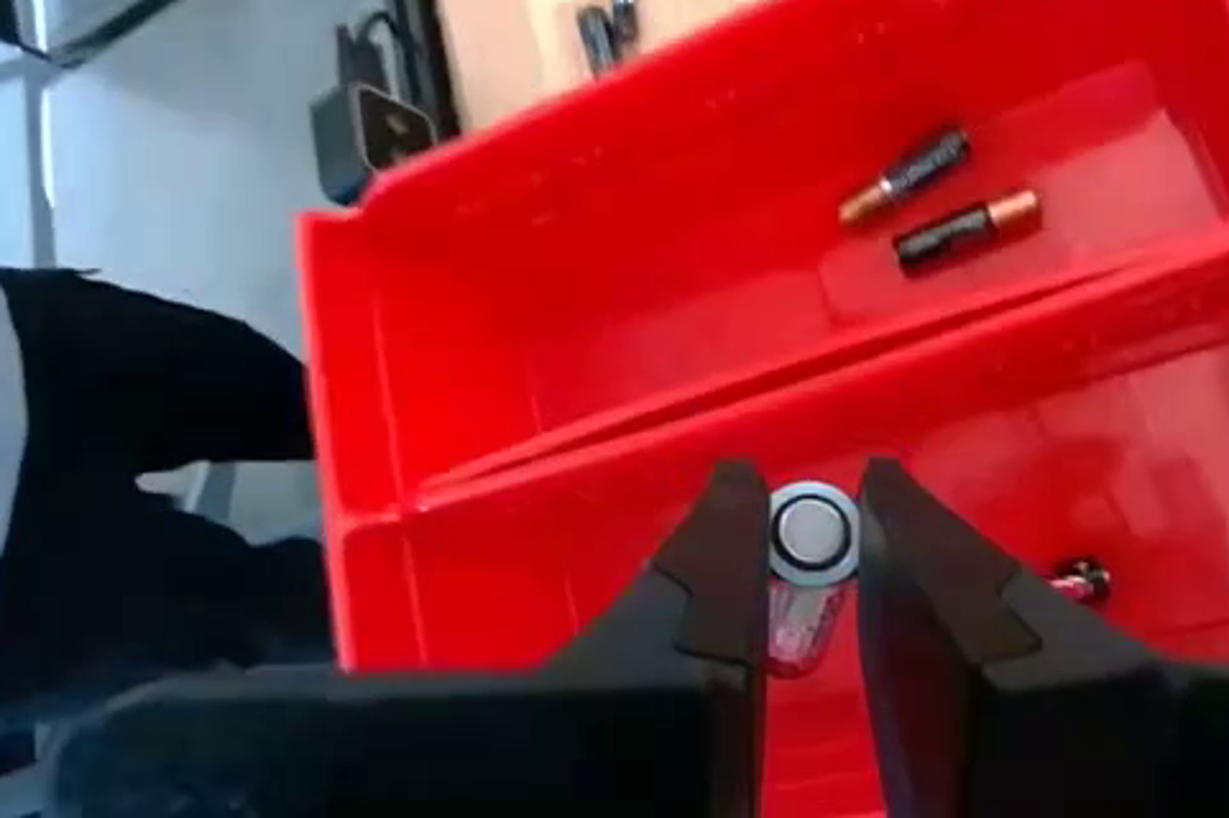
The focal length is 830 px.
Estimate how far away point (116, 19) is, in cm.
194.8
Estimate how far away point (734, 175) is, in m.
0.29
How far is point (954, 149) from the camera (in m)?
0.28
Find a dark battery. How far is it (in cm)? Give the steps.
Pixel: (1000, 218)
Opposite edges: (896, 256), (1039, 205)
Span in the image = sqrt((1039 - 896)^2 + (256 - 205)^2) = 152 px
Physical span ≈ 4.8 cm
Depth = focal length * physical span / span in the image = 830 * 4.8 / 152 = 26.2 cm
